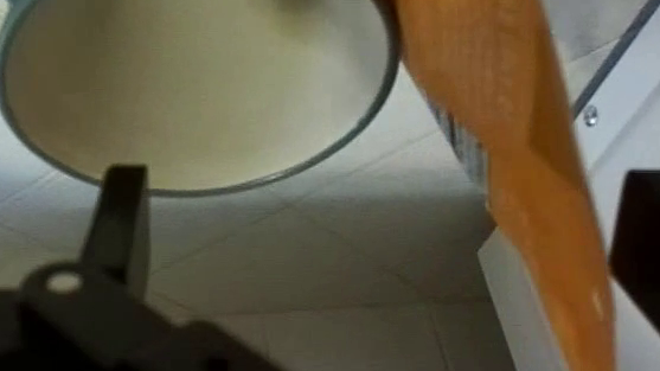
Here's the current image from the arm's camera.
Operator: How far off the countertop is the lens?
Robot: It's 237mm up.
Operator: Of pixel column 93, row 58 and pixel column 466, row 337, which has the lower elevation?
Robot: Pixel column 466, row 337 is lower.
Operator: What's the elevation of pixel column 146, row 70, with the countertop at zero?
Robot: It's 62mm up.
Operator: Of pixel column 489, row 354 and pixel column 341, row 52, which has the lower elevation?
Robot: It's pixel column 489, row 354.
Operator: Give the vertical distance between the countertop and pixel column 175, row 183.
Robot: It's 98mm up.
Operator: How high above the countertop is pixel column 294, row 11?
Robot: Its height is 59mm.
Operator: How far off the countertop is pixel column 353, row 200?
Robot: It's 0mm up.
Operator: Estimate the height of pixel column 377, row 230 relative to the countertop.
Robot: It's 0mm up.
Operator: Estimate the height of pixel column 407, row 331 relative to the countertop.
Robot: Its height is 16mm.
